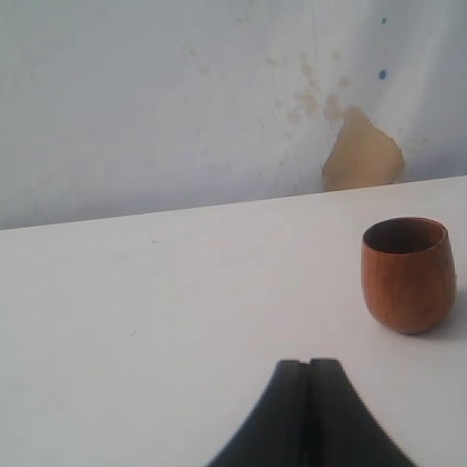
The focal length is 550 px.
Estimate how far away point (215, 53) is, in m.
0.703
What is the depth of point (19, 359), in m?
0.496
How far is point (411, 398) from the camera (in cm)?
37.4
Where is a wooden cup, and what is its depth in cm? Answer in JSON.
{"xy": [409, 274], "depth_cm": 40.1}
